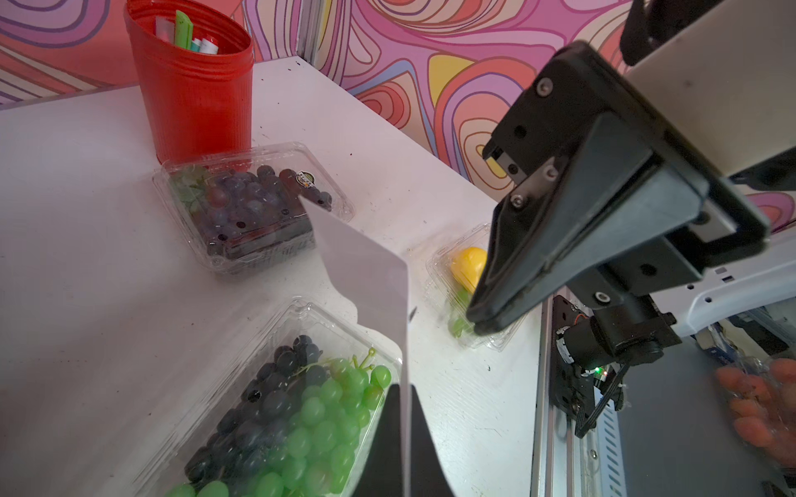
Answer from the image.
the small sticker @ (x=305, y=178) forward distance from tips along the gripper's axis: 27.2 cm.
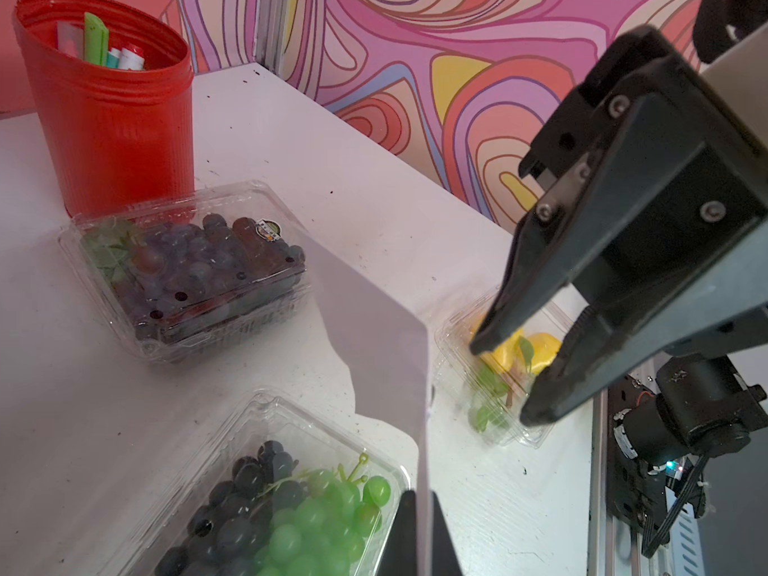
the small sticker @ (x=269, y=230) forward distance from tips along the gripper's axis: 26.7 cm.
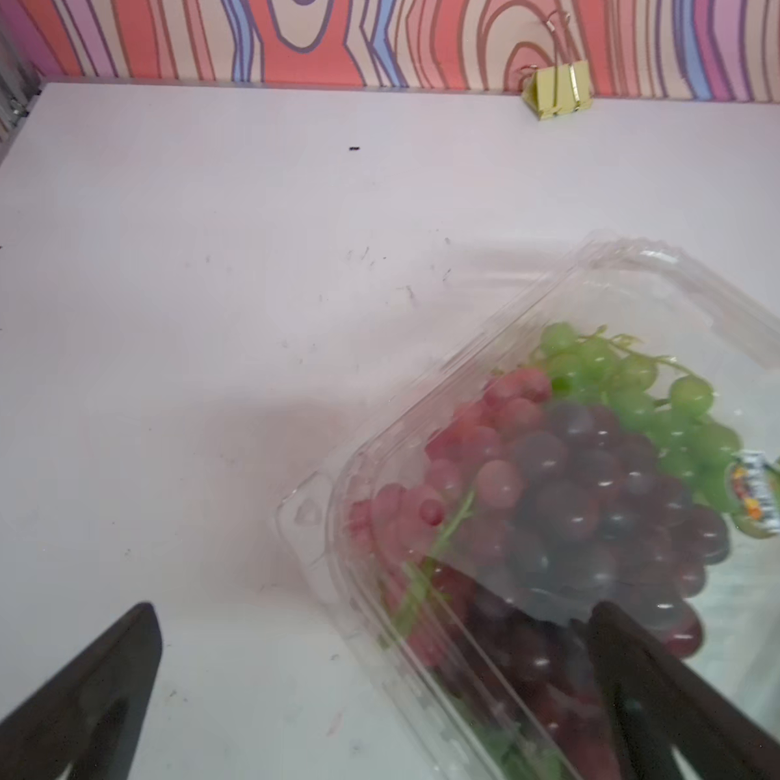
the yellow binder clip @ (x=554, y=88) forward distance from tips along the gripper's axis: 36.6 cm.
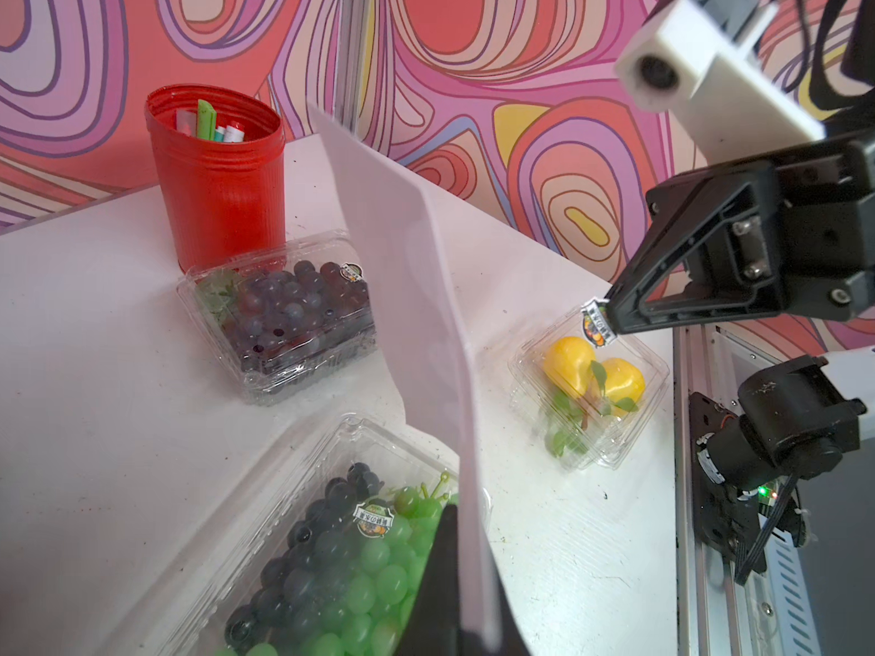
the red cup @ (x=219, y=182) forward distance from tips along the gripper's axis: 27.6 cm.
